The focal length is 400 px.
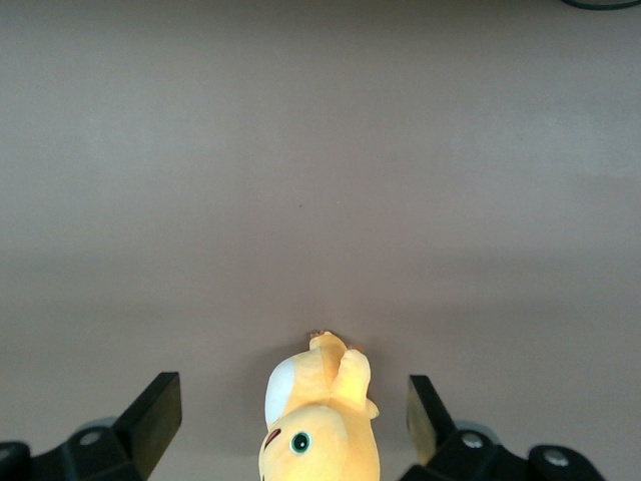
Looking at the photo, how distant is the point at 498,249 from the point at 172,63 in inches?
19.19

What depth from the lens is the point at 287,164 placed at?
1.714 ft

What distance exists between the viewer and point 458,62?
506mm

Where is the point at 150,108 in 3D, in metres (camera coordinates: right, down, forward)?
(-0.228, -0.167, 0.518)

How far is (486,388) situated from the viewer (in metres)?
0.560

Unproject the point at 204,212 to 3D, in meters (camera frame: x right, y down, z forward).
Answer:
(-0.164, -0.033, 0.534)

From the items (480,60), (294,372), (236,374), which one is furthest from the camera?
(236,374)

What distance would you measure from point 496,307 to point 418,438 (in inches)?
18.13

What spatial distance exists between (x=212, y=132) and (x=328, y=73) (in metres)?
0.167

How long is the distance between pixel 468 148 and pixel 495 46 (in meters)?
0.129

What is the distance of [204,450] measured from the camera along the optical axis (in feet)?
1.890

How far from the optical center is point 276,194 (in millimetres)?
528

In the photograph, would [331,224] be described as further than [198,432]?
No

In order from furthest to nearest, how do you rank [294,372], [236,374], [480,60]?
[236,374] > [480,60] > [294,372]

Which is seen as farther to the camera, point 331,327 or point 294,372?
point 331,327

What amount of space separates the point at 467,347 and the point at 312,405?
0.229 metres

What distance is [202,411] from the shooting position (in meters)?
0.568

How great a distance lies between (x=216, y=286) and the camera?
21.48 inches

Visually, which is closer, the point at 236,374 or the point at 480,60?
the point at 480,60

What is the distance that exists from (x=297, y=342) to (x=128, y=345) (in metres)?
0.238

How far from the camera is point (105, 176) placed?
0.533 m

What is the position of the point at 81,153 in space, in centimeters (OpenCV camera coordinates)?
(-32.5, -11.1, 53.1)

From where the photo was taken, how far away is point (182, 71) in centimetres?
51.1
